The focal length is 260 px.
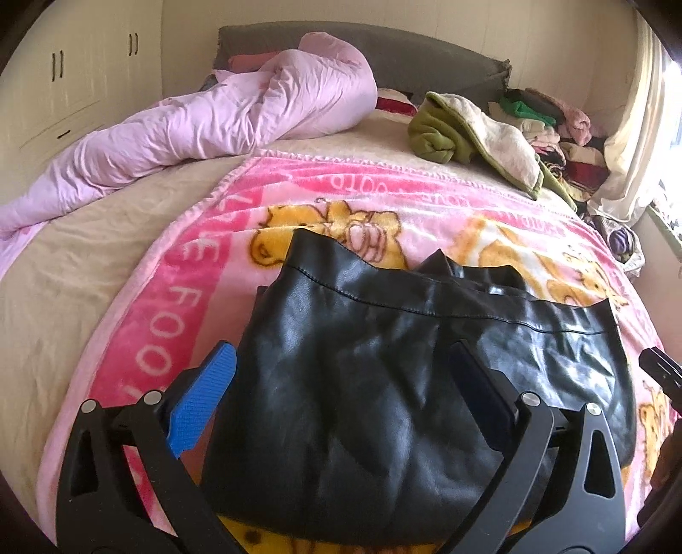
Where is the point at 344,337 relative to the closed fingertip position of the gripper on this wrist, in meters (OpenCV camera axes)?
(0.003, 0.013, 0.058)

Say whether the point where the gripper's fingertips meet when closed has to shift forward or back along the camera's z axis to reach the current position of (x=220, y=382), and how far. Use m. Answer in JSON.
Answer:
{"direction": "back", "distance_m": 0.037}

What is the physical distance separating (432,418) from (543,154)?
1.658 metres

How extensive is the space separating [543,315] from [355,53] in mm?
1044

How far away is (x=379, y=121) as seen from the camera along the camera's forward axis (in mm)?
1027

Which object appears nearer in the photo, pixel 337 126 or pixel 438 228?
pixel 438 228

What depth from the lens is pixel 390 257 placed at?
0.331m

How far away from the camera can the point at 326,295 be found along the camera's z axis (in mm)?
207

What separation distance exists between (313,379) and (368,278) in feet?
0.333

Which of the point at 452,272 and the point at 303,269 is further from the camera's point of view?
the point at 452,272

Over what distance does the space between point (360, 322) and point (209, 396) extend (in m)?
0.133

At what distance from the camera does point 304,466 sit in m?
0.125

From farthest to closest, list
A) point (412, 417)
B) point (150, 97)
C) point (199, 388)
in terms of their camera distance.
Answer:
point (150, 97), point (412, 417), point (199, 388)

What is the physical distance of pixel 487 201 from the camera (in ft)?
1.656

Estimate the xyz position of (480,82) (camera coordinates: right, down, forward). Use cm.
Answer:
(96.7, -131.4, 127.2)

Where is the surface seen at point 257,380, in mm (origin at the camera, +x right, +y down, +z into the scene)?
(-54, 70, 152)

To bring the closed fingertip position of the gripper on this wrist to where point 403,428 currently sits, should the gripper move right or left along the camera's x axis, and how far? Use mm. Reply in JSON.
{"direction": "right", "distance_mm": 41}

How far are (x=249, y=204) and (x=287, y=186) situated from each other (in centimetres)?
7.1

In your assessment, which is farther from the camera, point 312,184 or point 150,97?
point 150,97

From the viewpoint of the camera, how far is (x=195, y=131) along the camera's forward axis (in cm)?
47.0

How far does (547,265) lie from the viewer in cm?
36.2

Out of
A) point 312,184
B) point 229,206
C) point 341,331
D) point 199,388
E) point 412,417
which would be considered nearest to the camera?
point 199,388

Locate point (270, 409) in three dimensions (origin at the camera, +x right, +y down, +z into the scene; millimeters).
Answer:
(-45, 87, 145)

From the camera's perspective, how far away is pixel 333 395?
15.8 centimetres

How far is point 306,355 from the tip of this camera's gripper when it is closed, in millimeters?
56

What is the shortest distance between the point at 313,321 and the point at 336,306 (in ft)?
0.077

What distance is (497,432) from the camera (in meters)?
0.062
